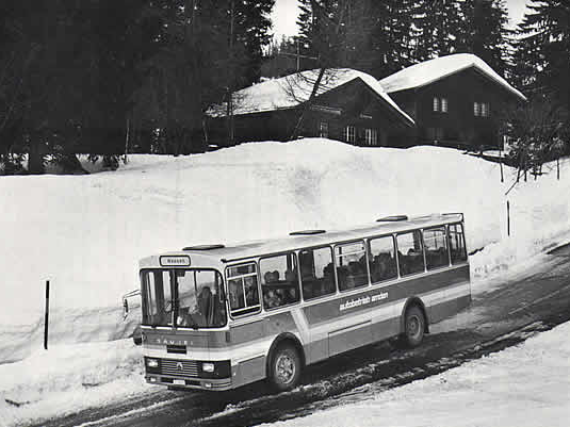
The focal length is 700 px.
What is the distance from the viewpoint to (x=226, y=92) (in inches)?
1608

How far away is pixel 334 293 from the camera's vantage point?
14.4 metres

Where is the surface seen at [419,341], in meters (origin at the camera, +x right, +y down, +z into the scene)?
(3.12, 2.97, 16.29)

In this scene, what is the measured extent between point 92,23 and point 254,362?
64.4 ft

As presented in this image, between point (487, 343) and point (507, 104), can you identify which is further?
point (507, 104)

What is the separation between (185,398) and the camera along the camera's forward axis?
13.1 m

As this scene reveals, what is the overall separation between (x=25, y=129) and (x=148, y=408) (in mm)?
16029

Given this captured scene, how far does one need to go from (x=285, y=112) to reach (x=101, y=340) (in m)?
29.6

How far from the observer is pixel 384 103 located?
48600 mm

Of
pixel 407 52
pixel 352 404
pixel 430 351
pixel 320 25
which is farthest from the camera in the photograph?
pixel 407 52

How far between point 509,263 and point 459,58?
36198 millimetres

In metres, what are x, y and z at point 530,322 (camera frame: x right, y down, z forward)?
(6.15, 2.73, 17.57)

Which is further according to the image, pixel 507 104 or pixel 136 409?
pixel 507 104

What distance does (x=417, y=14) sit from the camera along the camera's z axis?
3101 inches

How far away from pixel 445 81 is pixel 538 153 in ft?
66.5

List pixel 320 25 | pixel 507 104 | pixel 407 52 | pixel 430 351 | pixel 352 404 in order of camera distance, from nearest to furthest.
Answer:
pixel 352 404 → pixel 430 351 → pixel 320 25 → pixel 507 104 → pixel 407 52

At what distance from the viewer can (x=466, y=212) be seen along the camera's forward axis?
32.3m

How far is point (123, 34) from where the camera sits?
29511 mm

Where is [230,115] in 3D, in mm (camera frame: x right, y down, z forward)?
(-3330, -6010, 43061)

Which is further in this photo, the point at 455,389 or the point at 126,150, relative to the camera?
the point at 126,150

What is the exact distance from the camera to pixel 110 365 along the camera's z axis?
14.5 meters

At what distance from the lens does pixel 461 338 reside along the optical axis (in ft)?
54.5

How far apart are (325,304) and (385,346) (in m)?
3.14
